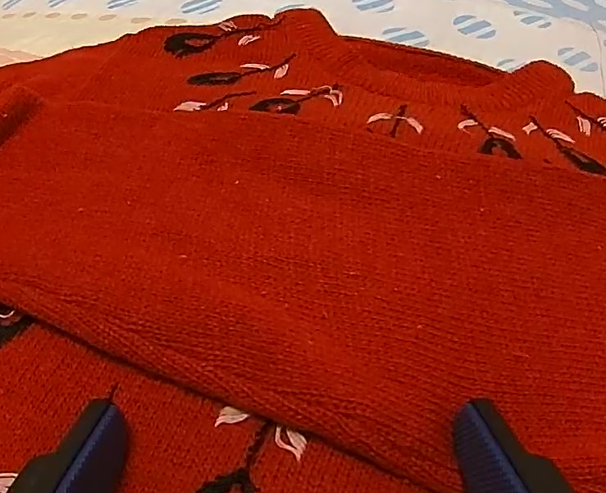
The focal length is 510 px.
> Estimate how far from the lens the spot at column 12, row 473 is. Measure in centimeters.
Roughly 9.4 cm.
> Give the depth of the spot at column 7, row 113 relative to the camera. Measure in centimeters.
The camera is 19.4 cm from the spot at column 7, row 113.
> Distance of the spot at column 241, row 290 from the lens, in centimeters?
Roughly 13.1 cm.
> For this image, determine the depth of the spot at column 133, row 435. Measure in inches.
Estimated at 4.2 in.
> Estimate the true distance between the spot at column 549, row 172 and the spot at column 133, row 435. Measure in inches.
roughly 6.4 in
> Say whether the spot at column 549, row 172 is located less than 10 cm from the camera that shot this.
no
